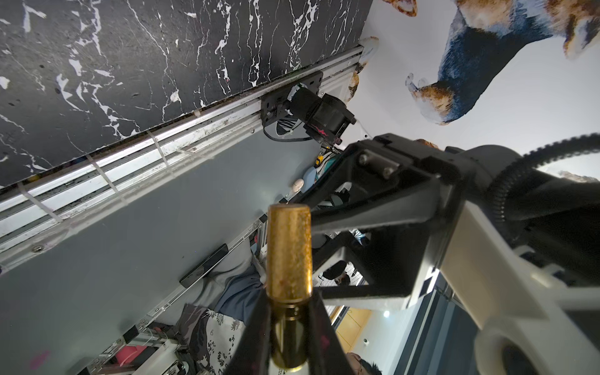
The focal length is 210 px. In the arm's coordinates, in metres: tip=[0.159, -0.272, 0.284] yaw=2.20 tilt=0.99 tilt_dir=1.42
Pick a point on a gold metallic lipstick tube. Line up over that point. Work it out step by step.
Gold metallic lipstick tube: pixel (289, 333)
Going straight down, the gripper lands at: (58, 42)
Error right in the image ≈ -0.007 m (as if seen from straight overhead; perspective puts the point's pixel right of the landing spot)
Error up in the image ≈ 0.021 m (as if seen from straight overhead; perspective puts the point's pixel below the landing spot)
Image right, in the arm's axes = (cos(yaw), sin(yaw)) = (cos(2.20), sin(2.20)) = (-0.589, 0.808)
Image up, in the arm's axes = (-sin(yaw), cos(yaw)) = (-0.808, -0.589)
Move = error right * image right + error up * image up = -0.007 * (-0.589, 0.808) + 0.021 * (-0.808, -0.589) = (-0.013, -0.018) m
New position = tip + move = (0.159, -0.272) + (-0.013, -0.018) = (0.146, -0.290) m
Length of the move = sqrt((-0.013)^2 + (-0.018)^2) = 0.022 m
Lined up before moving (within 0.02 m)? 0.022 >= 0.02, so no
